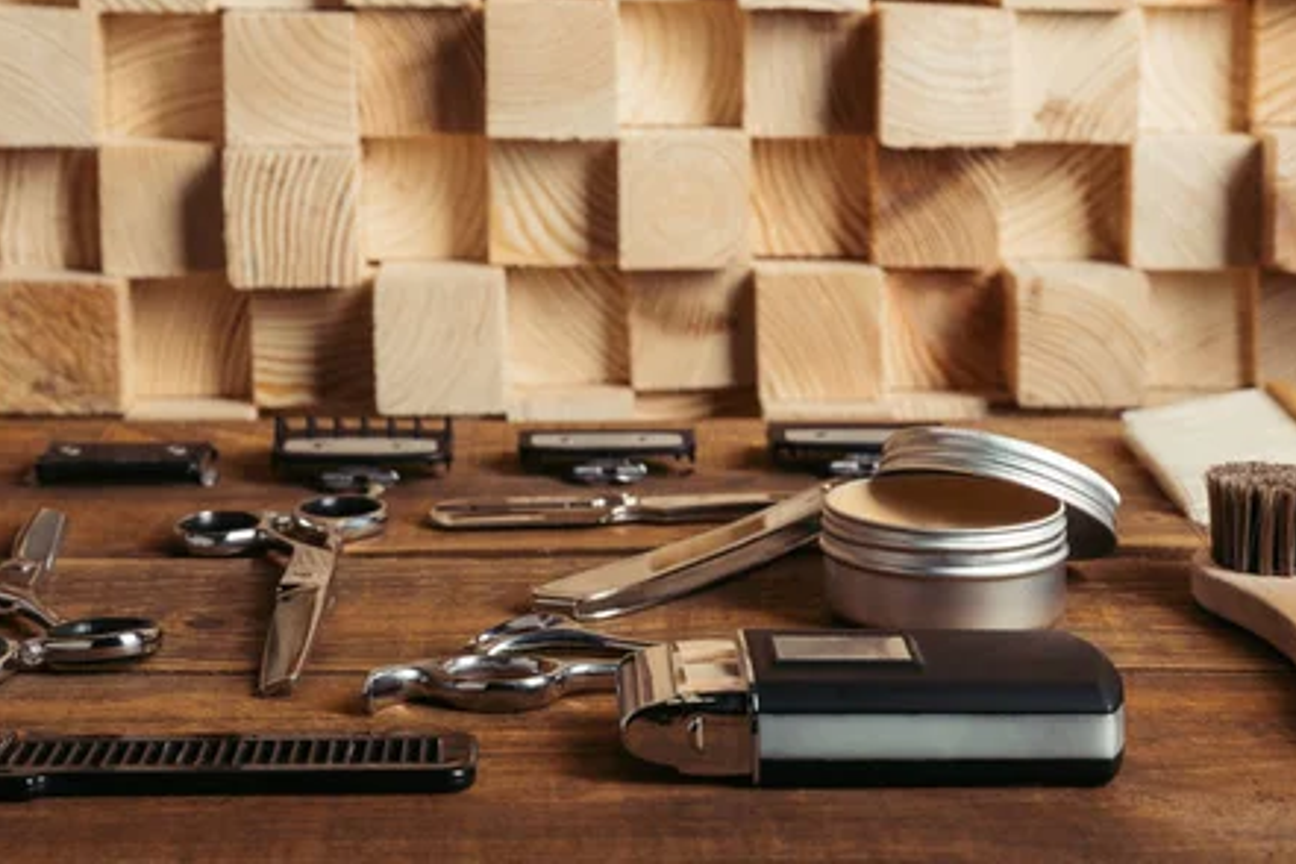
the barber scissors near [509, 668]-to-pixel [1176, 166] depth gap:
0.363 meters
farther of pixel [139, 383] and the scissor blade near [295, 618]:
Pixel [139, 383]
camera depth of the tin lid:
0.836 meters
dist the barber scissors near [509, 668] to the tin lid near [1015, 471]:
0.150 meters
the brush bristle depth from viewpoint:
0.820 meters
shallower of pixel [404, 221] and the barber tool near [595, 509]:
The barber tool near [595, 509]
